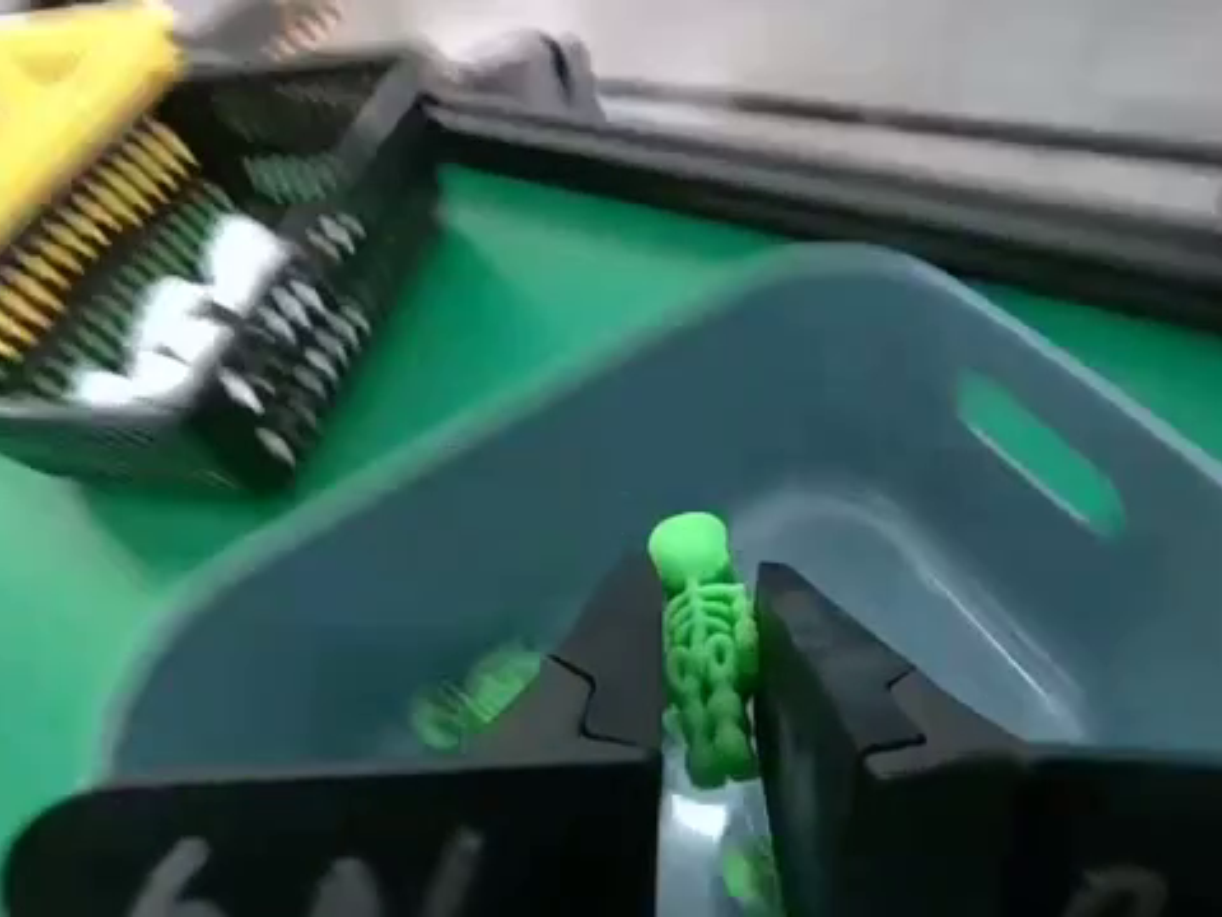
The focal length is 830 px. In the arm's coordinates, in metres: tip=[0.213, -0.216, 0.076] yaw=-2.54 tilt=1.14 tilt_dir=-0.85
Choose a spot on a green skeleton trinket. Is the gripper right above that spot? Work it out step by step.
Green skeleton trinket: at (698, 640)
Where the gripper would land: (707, 598)
Offset right in the image ≈ 0.001 m
Offset up in the image ≈ -0.014 m
Image right, in the arm's axes = (cos(yaw), sin(yaw)) = (cos(-2.54), sin(-2.54)) = (-0.824, -0.566)
Image up, in the arm's axes = (-sin(yaw), cos(yaw)) = (0.566, -0.824)
Move = offset right × image right + offset up × image up = 0.001 × (-0.824, -0.566) + (-0.014) × (0.566, -0.824) = (-0.009, 0.011) m
Goal = tip + move = (0.213, -0.216) + (-0.009, 0.011) = (0.204, -0.205) m
Distance to move = √((-0.009)² + 0.011²) = 0.014 m
Lined up (within 0.02 m)? 0.014 < 0.02, so yes
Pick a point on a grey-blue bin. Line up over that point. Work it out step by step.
Grey-blue bin: at (1131, 546)
Where the gripper would land: (707, 598)
Offset right in the image ≈ 0.059 m
Offset up in the image ≈ 0.010 m
Image right, in the arm's axes = (cos(yaw), sin(yaw)) = (cos(-2.54), sin(-2.54)) = (-0.824, -0.566)
Image up, in the arm's axes = (-sin(yaw), cos(yaw)) = (0.566, -0.824)
Move = offset right × image right + offset up × image up = 0.059 × (-0.824, -0.566) + 0.010 × (0.566, -0.824) = (-0.043, -0.042) m
Goal = tip + move = (0.213, -0.216) + (-0.043, -0.042) = (0.170, -0.258) m
Distance to move = √((-0.043)² + (-0.042)²) = 0.060 m
Lined up before moving (within 0.02 m)? 0.060 ≥ 0.02, so no
